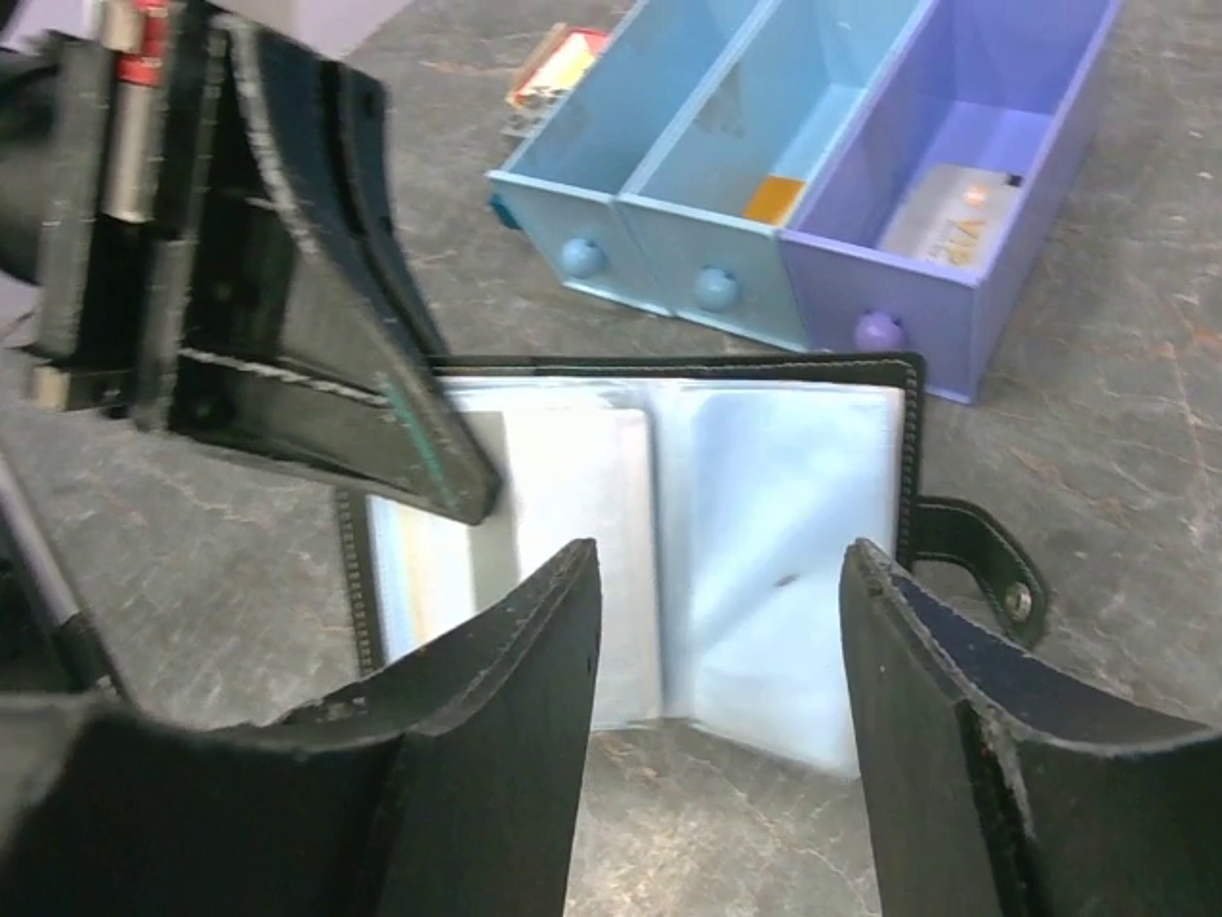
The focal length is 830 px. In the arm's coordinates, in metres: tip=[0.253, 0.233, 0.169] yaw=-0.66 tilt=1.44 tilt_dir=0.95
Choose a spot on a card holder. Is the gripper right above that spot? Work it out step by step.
Card holder: at (730, 463)
Going straight down, the gripper lands at: (798, 676)
Gap right in the picture ≈ -0.009 m
Gap up in the picture ≈ 0.045 m
Picture right, in the arm's axes = (cos(yaw), sin(yaw)) = (cos(-0.66), sin(-0.66)) = (0.790, -0.613)
Picture up, in the arm's axes = (-sin(yaw), cos(yaw)) = (0.613, 0.790)
Move = gap right × picture right + gap up × picture up = -0.009 × (0.790, -0.613) + 0.045 × (0.613, 0.790) = (0.020, 0.041) m
New position = tip + move = (0.253, 0.233) + (0.020, 0.041) = (0.273, 0.274) m
Length of the move = √(0.020² + 0.041²) = 0.046 m
Lined up (within 0.02 m)? 0.046 ≥ 0.02, so no
